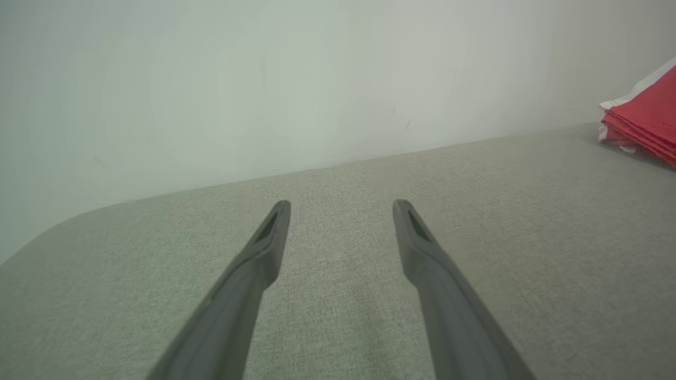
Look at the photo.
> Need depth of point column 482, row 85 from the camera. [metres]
0.527 metres.
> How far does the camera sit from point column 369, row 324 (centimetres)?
16.2 centimetres.
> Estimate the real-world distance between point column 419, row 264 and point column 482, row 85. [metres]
0.584 metres.
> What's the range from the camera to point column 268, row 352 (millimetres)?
153 millimetres.
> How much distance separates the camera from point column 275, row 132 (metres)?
0.489 metres.
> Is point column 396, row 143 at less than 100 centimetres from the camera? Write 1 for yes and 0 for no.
1
